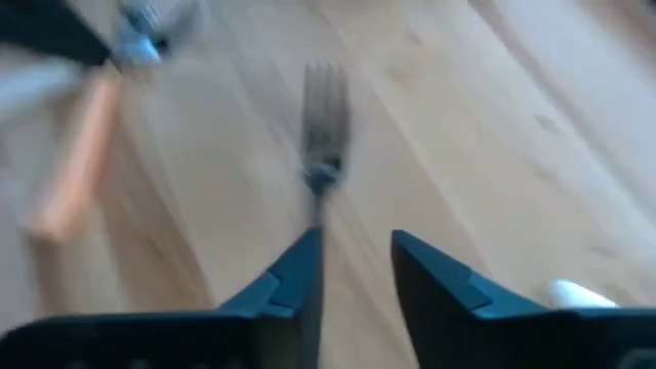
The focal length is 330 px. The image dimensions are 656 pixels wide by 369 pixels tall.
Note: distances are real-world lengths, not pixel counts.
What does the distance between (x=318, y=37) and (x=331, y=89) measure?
0.04 metres

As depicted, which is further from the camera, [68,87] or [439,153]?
[68,87]

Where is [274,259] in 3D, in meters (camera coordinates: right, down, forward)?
(-0.030, 0.038, 0.168)

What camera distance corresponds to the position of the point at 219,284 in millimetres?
166

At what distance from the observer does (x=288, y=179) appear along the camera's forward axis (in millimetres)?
180

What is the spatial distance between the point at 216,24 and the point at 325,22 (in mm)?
70

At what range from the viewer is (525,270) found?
16.0 centimetres

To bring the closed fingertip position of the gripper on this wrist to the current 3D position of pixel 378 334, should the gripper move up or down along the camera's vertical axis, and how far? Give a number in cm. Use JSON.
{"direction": "down", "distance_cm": 5.1}

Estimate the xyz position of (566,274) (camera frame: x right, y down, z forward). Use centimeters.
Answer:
(11.1, 4.2, 15.8)

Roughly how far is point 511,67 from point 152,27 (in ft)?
0.74

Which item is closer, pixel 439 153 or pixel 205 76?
pixel 439 153

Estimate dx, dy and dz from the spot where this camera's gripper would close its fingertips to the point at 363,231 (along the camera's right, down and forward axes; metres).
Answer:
(0.004, 0.005, 0.061)

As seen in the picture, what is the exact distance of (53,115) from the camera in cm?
19.9

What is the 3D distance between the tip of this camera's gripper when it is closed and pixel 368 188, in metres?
0.07

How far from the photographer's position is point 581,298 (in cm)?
15.1

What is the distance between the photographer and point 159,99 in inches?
7.82

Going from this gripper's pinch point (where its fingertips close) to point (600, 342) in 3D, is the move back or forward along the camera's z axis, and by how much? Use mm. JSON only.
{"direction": "back", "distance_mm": 73}

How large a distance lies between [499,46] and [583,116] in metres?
0.06

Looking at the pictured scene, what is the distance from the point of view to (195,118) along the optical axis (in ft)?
0.64

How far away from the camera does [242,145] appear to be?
187mm

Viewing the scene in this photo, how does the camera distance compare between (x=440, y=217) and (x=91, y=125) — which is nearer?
(x=440, y=217)

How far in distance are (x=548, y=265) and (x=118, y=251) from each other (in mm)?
218

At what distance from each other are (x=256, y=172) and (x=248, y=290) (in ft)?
0.40

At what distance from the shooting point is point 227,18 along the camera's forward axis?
0.699ft

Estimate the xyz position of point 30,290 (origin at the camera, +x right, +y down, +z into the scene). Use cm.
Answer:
(-15.7, 5.4, 17.0)
